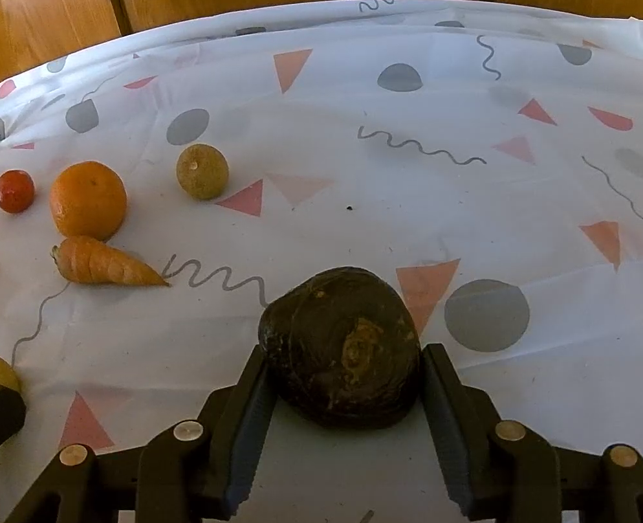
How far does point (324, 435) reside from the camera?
110 mm

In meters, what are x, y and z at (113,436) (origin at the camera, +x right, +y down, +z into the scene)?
(-0.071, 0.059, 0.112)

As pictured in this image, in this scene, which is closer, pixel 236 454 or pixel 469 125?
pixel 236 454

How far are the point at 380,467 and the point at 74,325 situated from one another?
131 millimetres

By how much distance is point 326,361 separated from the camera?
0.337 ft

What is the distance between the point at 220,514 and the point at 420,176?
0.529 feet

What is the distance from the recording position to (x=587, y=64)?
21.2 centimetres

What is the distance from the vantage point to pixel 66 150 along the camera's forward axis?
23.7 centimetres

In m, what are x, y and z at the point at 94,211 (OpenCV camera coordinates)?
(-0.105, -0.022, 0.162)

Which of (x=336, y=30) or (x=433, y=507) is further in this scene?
(x=336, y=30)

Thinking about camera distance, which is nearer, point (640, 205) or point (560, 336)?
point (560, 336)

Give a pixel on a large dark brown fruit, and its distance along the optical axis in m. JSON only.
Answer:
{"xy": [339, 356], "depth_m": 0.103}

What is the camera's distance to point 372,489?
97 mm

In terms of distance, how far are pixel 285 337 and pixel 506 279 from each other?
0.280ft

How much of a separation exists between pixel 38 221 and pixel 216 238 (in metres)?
0.12

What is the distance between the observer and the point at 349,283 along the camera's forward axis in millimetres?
115

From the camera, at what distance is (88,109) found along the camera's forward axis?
0.24m

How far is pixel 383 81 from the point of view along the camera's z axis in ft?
0.77
